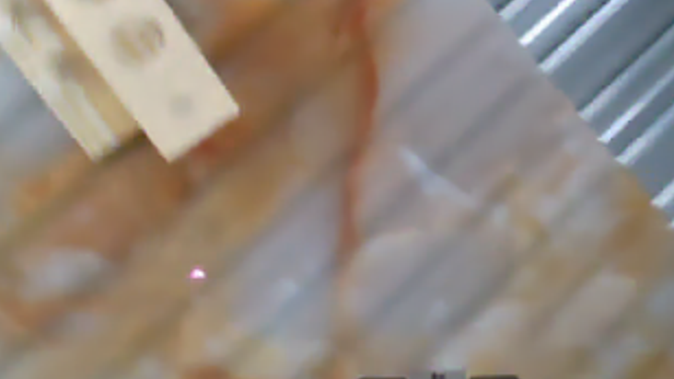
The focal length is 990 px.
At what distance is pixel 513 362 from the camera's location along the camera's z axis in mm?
579

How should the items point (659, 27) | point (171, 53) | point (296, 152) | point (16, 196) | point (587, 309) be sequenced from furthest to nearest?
1. point (587, 309)
2. point (659, 27)
3. point (296, 152)
4. point (16, 196)
5. point (171, 53)

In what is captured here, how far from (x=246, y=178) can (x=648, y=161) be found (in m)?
0.24

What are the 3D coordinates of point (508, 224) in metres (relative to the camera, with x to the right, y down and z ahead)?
(0.097, 0.020, 0.555)

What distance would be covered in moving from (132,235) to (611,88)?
272 mm

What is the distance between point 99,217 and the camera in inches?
19.32

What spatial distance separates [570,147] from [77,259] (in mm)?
267

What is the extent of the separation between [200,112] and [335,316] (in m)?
0.17

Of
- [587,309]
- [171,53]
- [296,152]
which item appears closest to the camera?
[171,53]

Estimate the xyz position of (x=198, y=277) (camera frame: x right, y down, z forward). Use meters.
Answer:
(-0.069, 0.043, 0.513)

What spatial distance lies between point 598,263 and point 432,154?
13.2cm

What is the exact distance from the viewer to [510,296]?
56.8 centimetres

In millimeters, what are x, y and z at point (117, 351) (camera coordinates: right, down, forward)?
(-106, 79, 511)

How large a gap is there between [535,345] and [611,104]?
149 millimetres

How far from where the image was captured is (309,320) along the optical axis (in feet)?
1.76

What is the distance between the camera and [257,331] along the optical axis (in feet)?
1.74

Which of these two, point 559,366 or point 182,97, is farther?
point 559,366

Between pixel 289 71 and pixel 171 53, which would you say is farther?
pixel 289 71

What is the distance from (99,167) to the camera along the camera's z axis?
1.588 ft

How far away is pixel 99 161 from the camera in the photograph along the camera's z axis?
0.48 metres

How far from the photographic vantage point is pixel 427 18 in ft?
1.67

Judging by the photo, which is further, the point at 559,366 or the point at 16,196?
the point at 559,366

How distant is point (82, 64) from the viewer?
459 millimetres
